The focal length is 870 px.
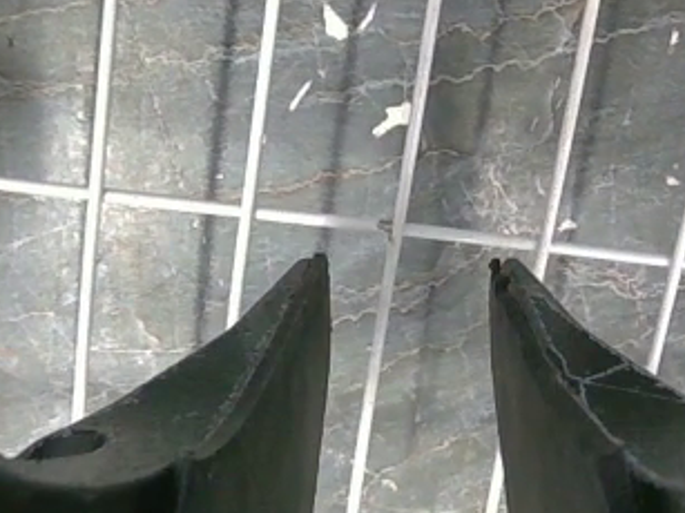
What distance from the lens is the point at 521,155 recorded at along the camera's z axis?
0.639 ft

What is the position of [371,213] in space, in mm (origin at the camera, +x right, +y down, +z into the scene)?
(7, -10, 200)

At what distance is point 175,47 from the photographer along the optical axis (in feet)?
0.623

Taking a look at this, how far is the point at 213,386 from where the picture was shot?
9.3 centimetres

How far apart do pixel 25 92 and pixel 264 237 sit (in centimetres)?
6.1

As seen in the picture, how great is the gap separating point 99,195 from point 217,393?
0.121 metres

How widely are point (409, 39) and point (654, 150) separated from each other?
62 mm

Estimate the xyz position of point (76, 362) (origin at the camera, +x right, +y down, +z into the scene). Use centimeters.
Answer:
(-6.2, 2.5, 21.3)

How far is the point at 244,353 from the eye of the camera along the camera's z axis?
0.336 ft

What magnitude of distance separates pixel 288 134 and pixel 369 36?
0.093 feet

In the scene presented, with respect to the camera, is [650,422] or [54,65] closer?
[650,422]

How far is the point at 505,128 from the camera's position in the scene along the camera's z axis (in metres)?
0.193

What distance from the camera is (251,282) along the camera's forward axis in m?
0.206

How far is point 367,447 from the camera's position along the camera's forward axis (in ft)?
0.717

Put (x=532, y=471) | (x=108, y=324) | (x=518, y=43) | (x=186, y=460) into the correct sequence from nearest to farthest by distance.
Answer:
(x=186, y=460) < (x=532, y=471) < (x=518, y=43) < (x=108, y=324)

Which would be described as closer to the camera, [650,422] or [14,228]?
[650,422]

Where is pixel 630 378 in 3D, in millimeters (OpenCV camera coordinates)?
(31, 13, 92)

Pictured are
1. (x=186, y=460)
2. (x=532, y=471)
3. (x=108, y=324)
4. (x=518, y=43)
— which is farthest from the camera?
(x=108, y=324)

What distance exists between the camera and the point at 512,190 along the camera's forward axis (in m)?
0.197

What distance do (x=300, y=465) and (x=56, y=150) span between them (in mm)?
119

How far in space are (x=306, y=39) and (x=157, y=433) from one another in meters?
0.125

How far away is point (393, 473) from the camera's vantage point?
0.221 m

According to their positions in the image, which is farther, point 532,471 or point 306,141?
point 306,141
